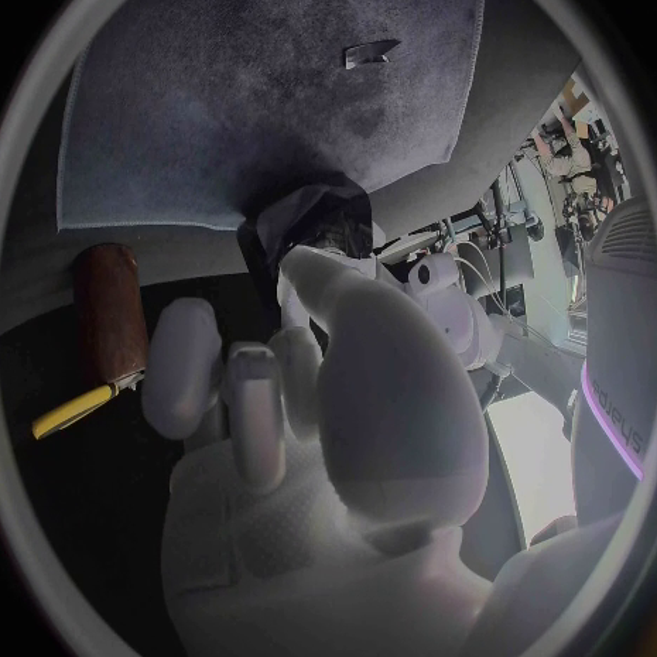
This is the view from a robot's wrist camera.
Depth-wise, pixel 339,141 exceeds pixel 188,150 by 5.5 centimeters.
Comparing how far pixel 259,177 and pixel 204,238 are from the camera, the farther is pixel 204,238.
Straight-line distance, pixel 314,146 to pixel 259,177: 5.8 centimeters.
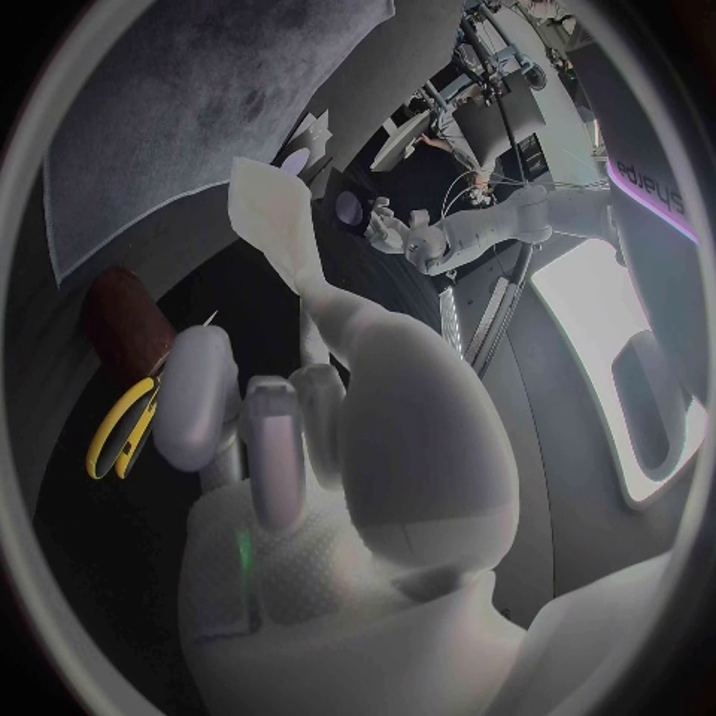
Depth-wise, pixel 413,300 exceeds pixel 530,355 by 65.4 centimeters.
Comparing how far pixel 254,146 and pixel 510,379 are from the camera, the farther is pixel 510,379.
Straight-line distance, pixel 413,300 to pixel 394,285: 29.9 centimeters.
